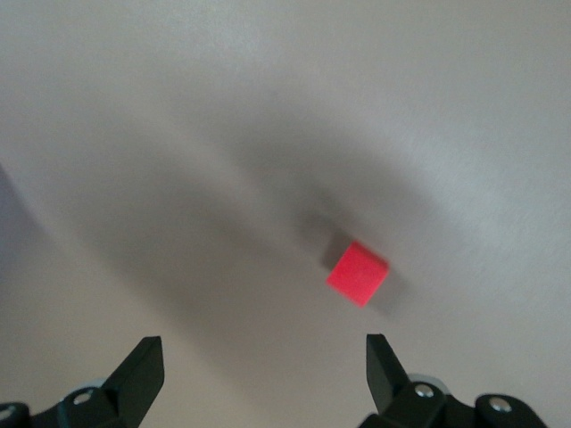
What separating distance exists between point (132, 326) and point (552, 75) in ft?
1.416

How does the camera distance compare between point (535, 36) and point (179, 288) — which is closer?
point (535, 36)

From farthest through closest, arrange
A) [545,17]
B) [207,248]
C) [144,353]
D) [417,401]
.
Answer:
[207,248] > [545,17] > [144,353] > [417,401]

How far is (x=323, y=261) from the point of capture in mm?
298

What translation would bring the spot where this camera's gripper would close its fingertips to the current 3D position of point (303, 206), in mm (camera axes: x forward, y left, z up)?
(134, -25, 67)

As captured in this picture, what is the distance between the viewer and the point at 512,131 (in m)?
0.245

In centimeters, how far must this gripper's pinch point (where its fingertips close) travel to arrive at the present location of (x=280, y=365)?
17.5

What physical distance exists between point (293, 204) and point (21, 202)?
1.091 ft

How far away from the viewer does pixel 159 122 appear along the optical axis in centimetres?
33.4

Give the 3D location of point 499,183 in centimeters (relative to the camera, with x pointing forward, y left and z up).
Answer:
(25.1, -15.5, 2.4)

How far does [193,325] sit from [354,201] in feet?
0.666

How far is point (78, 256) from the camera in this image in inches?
15.06

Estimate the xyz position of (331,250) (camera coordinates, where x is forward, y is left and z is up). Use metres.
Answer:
(0.294, -0.037, -0.030)

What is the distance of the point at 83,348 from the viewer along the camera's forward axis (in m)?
0.394

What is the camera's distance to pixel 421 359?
28.1cm

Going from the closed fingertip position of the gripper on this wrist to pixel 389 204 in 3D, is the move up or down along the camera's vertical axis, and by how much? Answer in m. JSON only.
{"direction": "up", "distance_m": 0.068}

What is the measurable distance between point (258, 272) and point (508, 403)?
240mm

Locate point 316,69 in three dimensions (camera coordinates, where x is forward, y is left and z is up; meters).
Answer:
(0.283, -0.023, 0.120)

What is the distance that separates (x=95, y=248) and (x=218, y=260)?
151 millimetres

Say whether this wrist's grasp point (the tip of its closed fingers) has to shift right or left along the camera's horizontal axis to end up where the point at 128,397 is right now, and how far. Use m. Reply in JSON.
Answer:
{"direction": "left", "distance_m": 0.044}

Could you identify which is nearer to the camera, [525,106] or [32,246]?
[525,106]

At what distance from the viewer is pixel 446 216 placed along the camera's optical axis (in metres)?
0.264

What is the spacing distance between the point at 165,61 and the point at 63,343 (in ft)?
1.122

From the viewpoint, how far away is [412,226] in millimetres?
273

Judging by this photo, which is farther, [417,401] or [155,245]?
[155,245]

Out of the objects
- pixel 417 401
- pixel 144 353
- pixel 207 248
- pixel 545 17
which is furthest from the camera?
pixel 207 248

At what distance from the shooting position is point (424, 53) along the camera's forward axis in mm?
257
